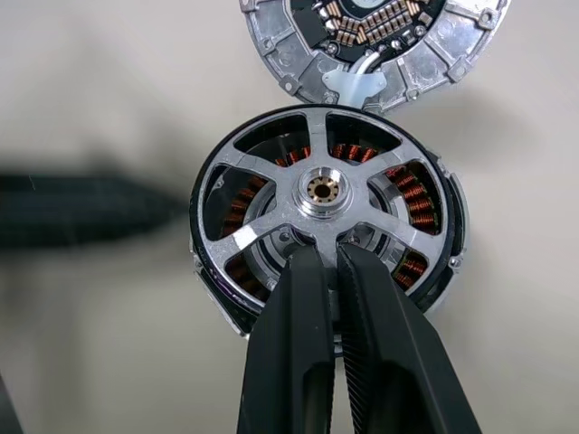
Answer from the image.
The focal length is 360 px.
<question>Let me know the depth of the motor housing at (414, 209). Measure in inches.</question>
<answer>~4.0 inches</answer>
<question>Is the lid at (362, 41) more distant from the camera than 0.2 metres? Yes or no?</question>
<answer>no</answer>
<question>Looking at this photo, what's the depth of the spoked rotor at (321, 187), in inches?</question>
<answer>~3.8 inches</answer>
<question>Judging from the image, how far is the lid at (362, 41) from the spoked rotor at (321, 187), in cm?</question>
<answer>~5.9 centimetres</answer>
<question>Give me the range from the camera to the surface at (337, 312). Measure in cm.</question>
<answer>~8.2 centimetres</answer>
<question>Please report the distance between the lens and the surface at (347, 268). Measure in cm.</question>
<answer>~7.8 centimetres</answer>
